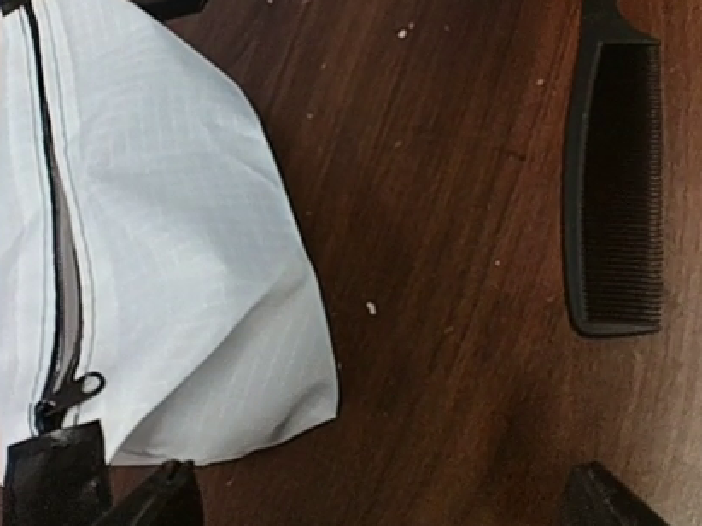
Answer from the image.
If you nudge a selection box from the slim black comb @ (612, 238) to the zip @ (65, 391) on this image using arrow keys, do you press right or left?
left
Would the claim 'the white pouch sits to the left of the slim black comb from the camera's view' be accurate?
yes
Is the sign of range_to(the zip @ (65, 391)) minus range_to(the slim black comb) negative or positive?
negative
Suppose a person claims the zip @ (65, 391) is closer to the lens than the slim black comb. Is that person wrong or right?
right
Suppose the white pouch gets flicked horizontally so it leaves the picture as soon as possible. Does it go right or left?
left
